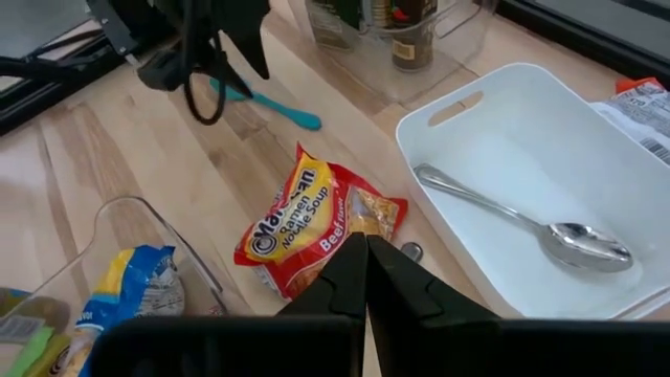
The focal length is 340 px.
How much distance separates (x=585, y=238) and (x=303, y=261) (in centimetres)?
22.7

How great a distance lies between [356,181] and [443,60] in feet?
0.654

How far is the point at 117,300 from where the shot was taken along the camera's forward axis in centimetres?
21.3

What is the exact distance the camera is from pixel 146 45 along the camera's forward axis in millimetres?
536

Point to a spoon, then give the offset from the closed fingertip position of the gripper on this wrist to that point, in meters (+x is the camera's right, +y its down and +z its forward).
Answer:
(523, 218), offset (0.157, 0.006, 0.192)

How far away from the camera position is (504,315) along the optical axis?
0.808ft

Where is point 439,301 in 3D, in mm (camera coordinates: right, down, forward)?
(19, 21, 63)

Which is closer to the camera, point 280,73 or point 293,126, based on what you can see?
point 293,126

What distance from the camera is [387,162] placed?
0.361 meters

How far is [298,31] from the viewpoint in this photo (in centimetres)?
49.6

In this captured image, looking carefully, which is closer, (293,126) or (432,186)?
(432,186)

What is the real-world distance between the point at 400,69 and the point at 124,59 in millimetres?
438

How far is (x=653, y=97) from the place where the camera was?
11.30 inches

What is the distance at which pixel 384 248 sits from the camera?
0.091 meters

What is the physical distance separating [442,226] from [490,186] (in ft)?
0.277

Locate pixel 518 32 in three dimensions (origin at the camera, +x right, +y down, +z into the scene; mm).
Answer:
(225, -193, 414)

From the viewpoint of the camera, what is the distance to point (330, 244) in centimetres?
27.6

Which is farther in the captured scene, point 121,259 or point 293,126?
point 293,126
